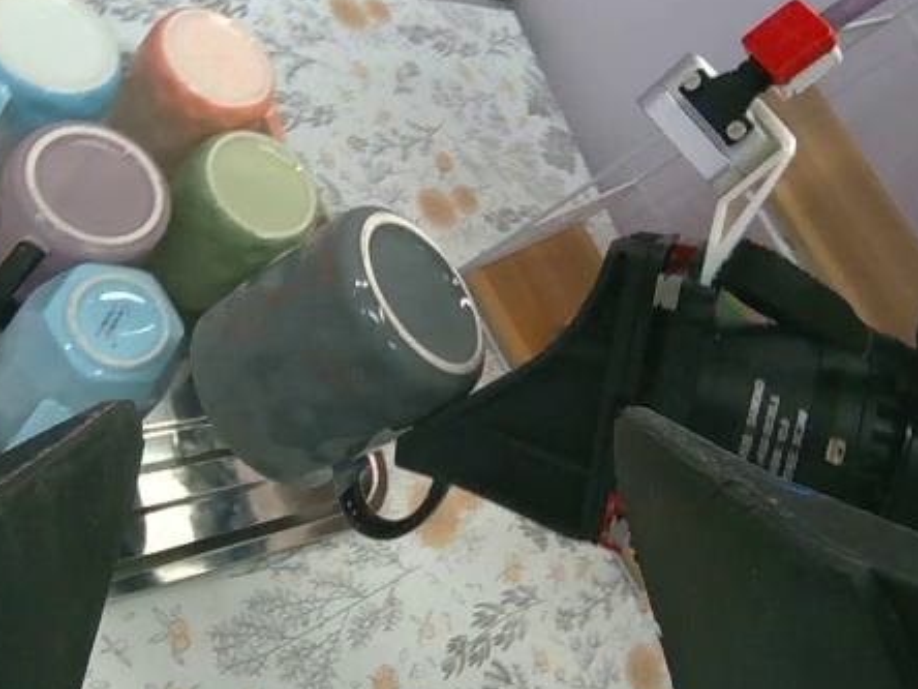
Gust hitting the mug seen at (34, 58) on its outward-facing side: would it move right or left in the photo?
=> right
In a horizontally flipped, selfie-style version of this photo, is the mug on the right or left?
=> right
